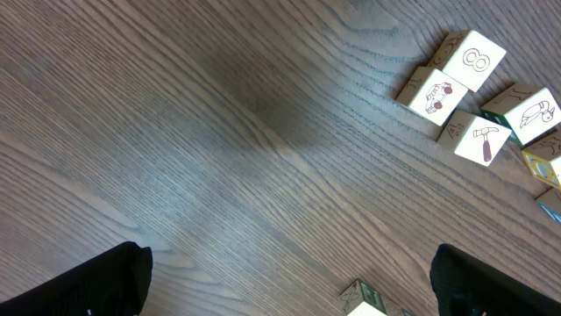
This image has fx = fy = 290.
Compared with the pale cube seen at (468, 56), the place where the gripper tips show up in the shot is lower.
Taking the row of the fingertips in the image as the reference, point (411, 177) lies above it.
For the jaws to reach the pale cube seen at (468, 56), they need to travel 4.9 in to the right, 2.0 in up and 5.1 in forward.
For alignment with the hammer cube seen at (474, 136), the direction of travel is right.
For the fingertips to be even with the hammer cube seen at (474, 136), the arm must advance 4.8 in.
